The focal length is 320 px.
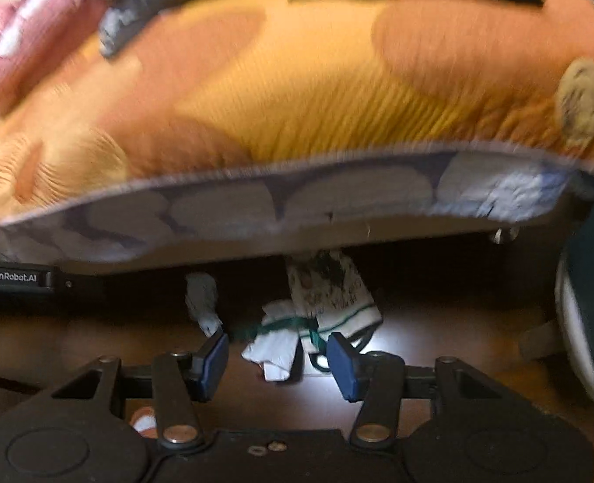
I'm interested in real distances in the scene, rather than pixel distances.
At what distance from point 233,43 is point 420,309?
43.4 centimetres

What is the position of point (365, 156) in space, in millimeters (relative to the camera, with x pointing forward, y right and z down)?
(221, 48, -60)

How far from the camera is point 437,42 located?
0.562ft

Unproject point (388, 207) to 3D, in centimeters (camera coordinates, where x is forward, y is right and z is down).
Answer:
(27.7, 8.0, -3.0)

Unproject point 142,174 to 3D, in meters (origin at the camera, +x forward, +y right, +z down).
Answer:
(0.238, -0.123, -0.055)

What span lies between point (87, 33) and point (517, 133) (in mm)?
587

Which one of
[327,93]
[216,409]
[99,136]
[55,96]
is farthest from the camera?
[216,409]

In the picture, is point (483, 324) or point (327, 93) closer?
point (327, 93)

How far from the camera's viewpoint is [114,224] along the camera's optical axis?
0.988ft

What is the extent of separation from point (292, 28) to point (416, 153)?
13.0 centimetres

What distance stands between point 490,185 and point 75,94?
1.441 ft

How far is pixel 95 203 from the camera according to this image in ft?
0.876

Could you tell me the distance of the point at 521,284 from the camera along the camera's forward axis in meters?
0.438

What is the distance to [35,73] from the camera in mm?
395

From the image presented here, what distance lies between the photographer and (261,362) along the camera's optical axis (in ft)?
1.523

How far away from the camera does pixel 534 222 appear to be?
0.893 ft

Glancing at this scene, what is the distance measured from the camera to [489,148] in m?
0.202

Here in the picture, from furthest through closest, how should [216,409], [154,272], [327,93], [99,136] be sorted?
[154,272], [216,409], [99,136], [327,93]

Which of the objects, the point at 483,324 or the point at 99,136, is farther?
the point at 483,324

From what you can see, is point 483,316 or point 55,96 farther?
point 483,316

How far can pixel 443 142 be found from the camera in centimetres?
20.6

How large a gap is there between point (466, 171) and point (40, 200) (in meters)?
0.406

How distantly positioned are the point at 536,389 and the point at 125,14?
2.613ft
